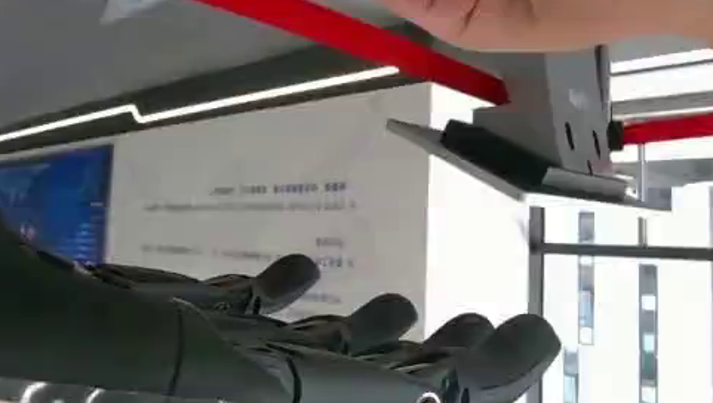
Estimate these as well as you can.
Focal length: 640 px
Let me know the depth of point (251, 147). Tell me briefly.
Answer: About 4.14 m from the camera.
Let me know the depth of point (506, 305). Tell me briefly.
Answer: About 3.70 m from the camera.
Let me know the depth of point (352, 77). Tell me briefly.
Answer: About 3.61 m from the camera.
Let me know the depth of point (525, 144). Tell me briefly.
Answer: About 1.07 m from the camera.
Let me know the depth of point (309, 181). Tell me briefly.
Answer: About 3.77 m from the camera.
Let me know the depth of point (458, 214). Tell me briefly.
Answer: About 3.45 m from the camera.
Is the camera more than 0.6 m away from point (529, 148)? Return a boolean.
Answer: True
